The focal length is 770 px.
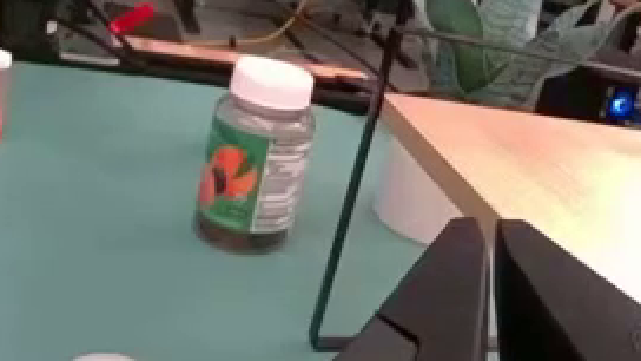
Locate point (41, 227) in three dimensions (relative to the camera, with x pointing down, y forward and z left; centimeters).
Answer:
(2.7, 48.8, 16.3)

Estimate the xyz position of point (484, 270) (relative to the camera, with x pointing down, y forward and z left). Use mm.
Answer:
(10, 88, -19)

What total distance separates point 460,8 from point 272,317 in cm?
24.2

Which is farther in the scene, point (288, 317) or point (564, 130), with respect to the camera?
point (288, 317)

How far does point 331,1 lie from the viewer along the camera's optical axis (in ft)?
14.001

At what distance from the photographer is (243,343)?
421 millimetres

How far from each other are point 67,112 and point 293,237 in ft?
0.789

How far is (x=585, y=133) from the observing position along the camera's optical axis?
393 millimetres

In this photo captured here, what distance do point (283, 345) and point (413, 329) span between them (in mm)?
361

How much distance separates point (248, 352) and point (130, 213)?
15.8 centimetres

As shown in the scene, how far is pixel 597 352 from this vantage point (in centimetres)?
6.7

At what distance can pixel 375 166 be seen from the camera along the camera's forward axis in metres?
0.704

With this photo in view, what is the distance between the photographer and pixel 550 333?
7.5cm

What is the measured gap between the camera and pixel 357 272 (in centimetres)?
51.6

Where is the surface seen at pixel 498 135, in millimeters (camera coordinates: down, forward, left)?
(-21, 350, -83)

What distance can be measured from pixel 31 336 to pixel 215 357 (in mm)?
86

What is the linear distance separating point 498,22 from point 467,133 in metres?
0.257

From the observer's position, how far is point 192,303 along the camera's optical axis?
44.5 cm

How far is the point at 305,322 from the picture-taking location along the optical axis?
0.448m
